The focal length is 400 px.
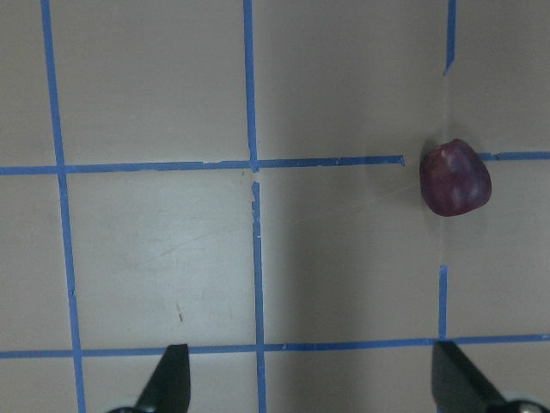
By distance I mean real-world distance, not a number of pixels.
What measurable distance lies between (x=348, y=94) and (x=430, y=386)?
39.8cm

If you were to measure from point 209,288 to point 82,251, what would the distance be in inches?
6.52

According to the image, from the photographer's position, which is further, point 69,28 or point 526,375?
point 526,375

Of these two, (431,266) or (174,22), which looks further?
(431,266)

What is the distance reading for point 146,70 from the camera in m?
0.476

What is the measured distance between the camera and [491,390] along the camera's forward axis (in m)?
0.111

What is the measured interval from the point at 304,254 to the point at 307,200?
2.69 inches

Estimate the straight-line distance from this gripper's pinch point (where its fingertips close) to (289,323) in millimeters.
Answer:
370

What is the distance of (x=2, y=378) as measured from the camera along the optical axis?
1.714 ft

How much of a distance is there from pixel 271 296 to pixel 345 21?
34.9 cm

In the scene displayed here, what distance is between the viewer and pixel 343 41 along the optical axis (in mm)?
475

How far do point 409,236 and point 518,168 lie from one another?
6.27 inches

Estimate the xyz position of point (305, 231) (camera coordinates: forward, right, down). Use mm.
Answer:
(504, 36, 29)

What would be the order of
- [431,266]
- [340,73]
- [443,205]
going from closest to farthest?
[443,205] < [340,73] < [431,266]

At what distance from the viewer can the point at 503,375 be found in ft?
1.746

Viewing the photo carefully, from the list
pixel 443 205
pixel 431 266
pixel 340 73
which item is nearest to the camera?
pixel 443 205

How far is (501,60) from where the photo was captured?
48.1cm

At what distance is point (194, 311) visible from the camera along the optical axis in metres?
0.515

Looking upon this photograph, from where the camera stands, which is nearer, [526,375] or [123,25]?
[123,25]

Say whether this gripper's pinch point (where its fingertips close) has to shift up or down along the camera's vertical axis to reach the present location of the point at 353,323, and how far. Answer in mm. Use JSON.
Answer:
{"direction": "down", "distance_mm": 92}

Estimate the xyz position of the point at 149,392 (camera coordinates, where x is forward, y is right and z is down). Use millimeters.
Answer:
(113, -36, 53)

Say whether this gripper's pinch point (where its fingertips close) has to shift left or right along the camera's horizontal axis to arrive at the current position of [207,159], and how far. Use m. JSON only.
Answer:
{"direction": "left", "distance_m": 0.098}

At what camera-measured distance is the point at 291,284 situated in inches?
20.17

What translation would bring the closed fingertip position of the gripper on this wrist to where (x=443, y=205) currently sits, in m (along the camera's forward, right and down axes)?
(0.286, 0.173, -0.061)

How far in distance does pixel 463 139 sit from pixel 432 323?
0.239 m

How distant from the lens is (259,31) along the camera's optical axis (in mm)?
472

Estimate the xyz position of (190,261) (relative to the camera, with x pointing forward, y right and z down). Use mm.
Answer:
(507, -111, 68)
